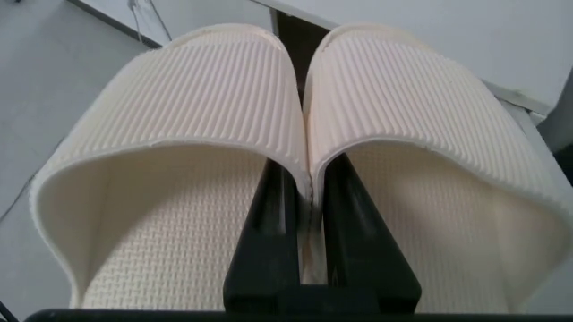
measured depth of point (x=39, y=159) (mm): 1194
